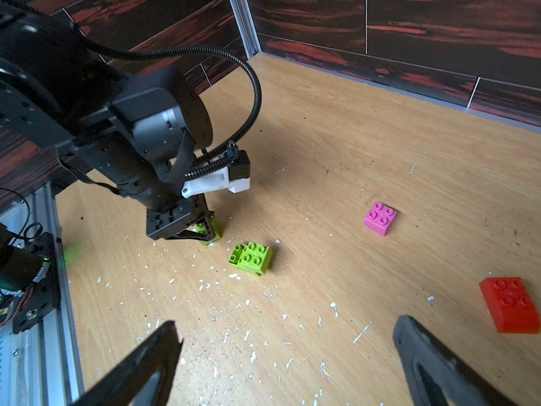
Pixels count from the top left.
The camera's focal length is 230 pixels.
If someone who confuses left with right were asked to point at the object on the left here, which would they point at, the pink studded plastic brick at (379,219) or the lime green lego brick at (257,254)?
the pink studded plastic brick
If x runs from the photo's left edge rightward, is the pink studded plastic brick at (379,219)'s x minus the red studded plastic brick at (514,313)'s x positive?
no
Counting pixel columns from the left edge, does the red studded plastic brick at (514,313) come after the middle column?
yes
